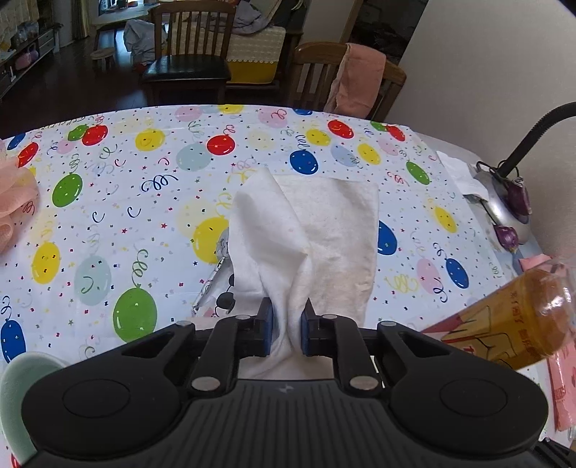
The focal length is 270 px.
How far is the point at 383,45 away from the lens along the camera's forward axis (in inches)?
91.66

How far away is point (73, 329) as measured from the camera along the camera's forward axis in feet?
0.528

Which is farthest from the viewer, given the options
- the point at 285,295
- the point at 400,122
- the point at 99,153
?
the point at 400,122

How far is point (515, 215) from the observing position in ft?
1.193

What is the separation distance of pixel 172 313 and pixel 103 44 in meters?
3.540

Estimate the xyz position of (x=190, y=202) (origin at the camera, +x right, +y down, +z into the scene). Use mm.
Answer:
(-93, -38, 253)

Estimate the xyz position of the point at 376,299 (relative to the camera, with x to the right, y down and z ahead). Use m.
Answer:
(0.086, 0.055, 0.241)

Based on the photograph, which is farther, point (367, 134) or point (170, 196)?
point (367, 134)

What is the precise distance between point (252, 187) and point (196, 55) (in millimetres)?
1470

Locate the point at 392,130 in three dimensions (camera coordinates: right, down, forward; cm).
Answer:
(19.4, -19.9, 43.1)

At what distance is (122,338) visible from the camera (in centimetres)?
17.1

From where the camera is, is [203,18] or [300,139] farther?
[203,18]

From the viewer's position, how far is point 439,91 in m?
0.640

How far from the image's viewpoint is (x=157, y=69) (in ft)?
3.302

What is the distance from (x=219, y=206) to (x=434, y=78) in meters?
0.815

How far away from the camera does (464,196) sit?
0.384 m

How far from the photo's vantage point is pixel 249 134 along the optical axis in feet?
1.091

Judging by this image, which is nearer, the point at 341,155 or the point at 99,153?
the point at 99,153

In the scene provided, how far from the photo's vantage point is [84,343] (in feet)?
0.519

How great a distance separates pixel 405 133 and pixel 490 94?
37.6cm

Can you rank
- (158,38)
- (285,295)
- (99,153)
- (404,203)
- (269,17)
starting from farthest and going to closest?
1. (269,17)
2. (158,38)
3. (404,203)
4. (99,153)
5. (285,295)

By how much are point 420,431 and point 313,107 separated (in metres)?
0.928

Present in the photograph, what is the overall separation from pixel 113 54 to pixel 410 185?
9.696 feet
